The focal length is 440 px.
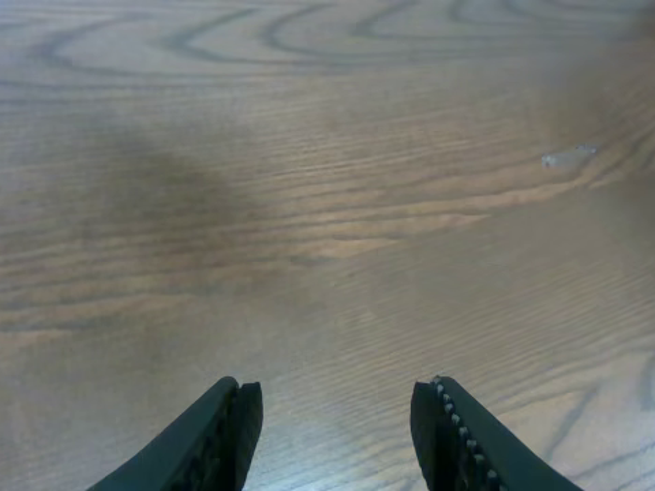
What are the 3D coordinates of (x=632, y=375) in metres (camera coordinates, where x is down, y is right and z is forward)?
(0.124, 0.289, 0.410)

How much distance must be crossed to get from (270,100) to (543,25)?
15.68 inches

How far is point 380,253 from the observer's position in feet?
1.29

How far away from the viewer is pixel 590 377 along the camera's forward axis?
399mm

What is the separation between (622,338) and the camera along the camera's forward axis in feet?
1.39

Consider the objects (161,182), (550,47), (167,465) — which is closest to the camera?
(167,465)

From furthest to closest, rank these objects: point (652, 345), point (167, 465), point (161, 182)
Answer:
point (652, 345)
point (161, 182)
point (167, 465)

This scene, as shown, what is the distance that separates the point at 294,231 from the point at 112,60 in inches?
8.96

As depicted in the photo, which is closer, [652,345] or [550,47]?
[652,345]

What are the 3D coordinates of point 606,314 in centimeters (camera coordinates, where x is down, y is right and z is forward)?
(6.8, 27.5, 42.9)

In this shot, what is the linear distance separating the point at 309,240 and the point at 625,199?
0.37m

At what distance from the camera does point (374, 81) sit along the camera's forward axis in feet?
1.53

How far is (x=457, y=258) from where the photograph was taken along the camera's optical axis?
412 mm

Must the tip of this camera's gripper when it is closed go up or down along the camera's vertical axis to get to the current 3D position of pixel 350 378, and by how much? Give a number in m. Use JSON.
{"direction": "down", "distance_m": 0.071}

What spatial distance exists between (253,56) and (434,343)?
1.063ft

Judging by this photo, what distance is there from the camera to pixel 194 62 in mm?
422

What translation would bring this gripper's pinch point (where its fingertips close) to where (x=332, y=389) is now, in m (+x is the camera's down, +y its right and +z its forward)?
(0.077, 0.002, 0.247)

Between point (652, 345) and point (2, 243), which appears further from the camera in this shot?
point (652, 345)

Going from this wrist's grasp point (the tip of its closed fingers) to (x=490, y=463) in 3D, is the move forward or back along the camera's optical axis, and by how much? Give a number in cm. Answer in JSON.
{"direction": "back", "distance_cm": 3.4}

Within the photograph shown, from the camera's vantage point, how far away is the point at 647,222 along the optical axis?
48.6 cm

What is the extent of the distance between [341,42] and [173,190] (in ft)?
0.81

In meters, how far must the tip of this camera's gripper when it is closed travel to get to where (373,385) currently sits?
0.27

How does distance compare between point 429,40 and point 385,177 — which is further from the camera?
point 429,40

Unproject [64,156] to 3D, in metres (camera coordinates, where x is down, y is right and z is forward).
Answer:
(-0.072, -0.212, 0.360)

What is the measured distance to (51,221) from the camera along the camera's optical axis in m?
0.34

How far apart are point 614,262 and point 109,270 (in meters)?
0.48

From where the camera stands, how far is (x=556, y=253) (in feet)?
1.45
